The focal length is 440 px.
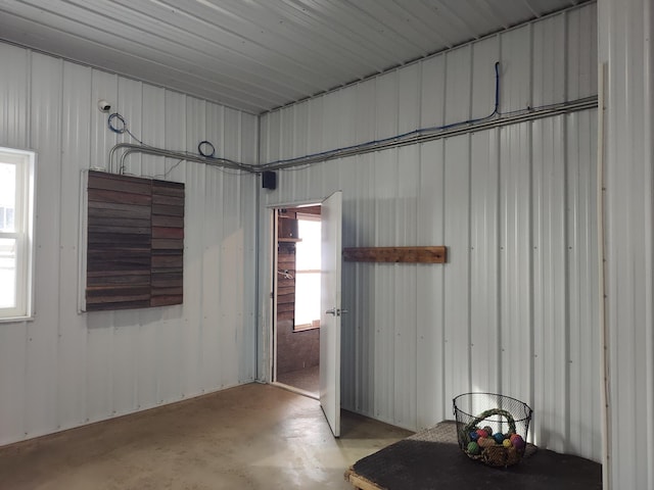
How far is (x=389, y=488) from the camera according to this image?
233 centimetres

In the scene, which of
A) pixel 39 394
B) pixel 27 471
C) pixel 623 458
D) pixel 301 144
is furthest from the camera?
pixel 301 144

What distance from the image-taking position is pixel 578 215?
108 inches

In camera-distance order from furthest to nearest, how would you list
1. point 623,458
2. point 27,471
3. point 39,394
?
point 39,394, point 27,471, point 623,458

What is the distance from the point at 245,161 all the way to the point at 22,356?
2.72 metres

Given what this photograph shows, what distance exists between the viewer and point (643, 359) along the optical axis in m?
1.62

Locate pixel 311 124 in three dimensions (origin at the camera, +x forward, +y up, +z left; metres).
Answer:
(4.46, 1.22, 0.16)

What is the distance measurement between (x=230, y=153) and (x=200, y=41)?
1527 mm

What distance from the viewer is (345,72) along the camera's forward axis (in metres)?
3.86

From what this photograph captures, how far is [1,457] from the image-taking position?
3.04 m

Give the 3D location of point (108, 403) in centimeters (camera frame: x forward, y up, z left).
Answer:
(379, -136, 187)

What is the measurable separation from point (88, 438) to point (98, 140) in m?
2.39

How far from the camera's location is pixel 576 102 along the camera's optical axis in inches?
107

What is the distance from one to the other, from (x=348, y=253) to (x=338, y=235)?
0.55 meters

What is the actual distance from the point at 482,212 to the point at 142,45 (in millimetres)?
2839

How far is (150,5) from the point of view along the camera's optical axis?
9.31ft

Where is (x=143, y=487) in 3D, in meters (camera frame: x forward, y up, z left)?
(2.70, -1.48, 1.12)

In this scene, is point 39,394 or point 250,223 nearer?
point 39,394

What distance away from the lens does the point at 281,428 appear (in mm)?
3625

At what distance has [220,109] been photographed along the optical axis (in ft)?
15.3

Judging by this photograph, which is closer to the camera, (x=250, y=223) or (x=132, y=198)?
(x=132, y=198)

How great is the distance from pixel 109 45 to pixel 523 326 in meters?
3.64

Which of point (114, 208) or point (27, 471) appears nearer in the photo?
point (27, 471)
